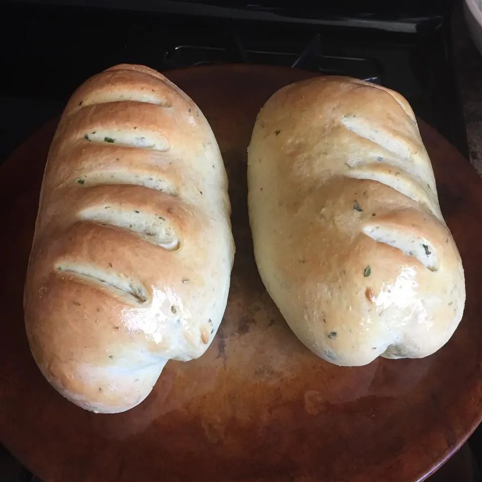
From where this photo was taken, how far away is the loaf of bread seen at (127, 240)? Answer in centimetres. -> 48.5
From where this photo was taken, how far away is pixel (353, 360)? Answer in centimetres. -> 50.0
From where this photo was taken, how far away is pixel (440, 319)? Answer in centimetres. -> 49.4
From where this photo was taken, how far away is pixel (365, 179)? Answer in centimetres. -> 51.0
